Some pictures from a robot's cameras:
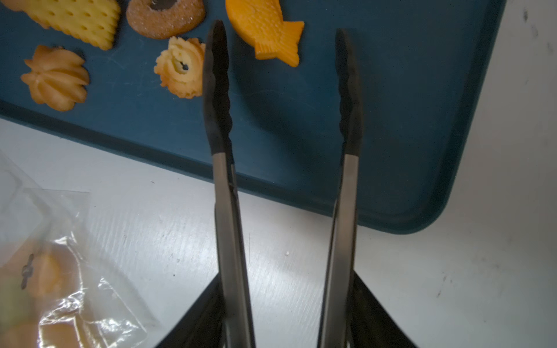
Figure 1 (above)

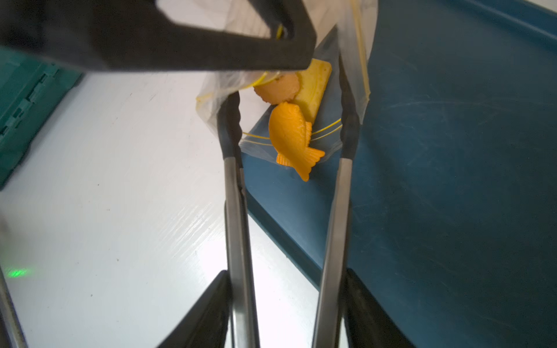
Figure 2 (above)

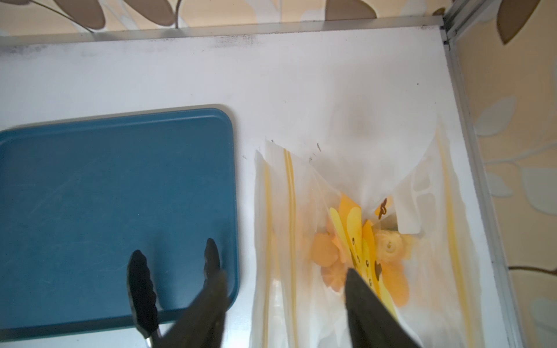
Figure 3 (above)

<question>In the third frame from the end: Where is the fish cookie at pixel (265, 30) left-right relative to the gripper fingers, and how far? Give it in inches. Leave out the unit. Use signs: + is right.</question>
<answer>-0.5</answer>
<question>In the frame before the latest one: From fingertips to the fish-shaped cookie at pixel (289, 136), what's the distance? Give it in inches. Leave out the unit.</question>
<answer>4.1</answer>
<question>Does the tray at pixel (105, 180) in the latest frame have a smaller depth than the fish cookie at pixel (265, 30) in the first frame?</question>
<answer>no</answer>
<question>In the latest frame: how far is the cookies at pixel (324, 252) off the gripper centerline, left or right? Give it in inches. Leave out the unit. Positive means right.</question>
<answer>+2.2</answer>
